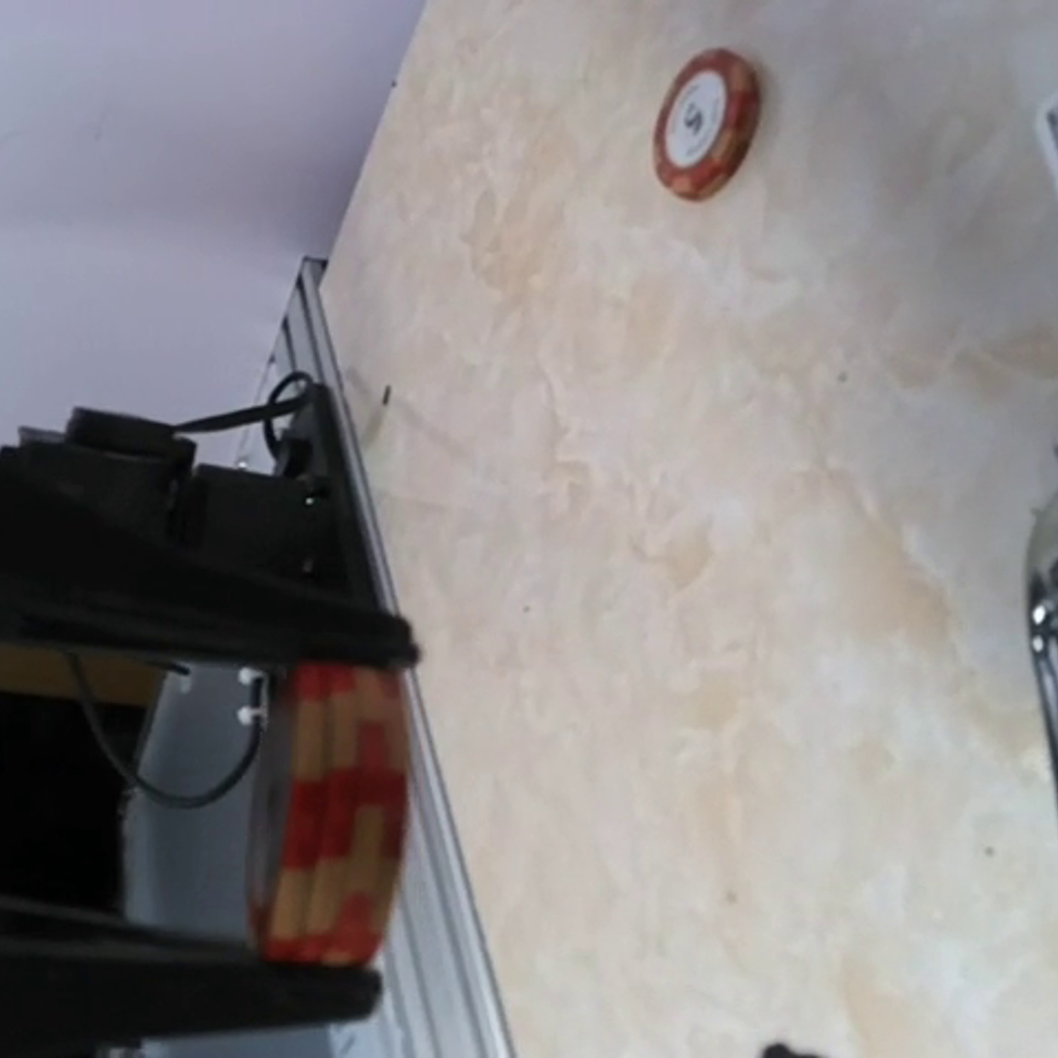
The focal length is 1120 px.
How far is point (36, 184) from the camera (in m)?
0.588
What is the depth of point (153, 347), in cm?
69.4
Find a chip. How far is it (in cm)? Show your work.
Position in the image: (706, 122)
Opposite edges: (677, 195), (734, 54)
Size in pixels = √((734 - 677)² + (195 - 54)²) = 152 px
Physical size ≈ 3.9 cm
Depth = focal length · physical size / size in pixels = 1120 · 3.9 / 152 = 28.7 cm
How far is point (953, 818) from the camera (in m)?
0.182
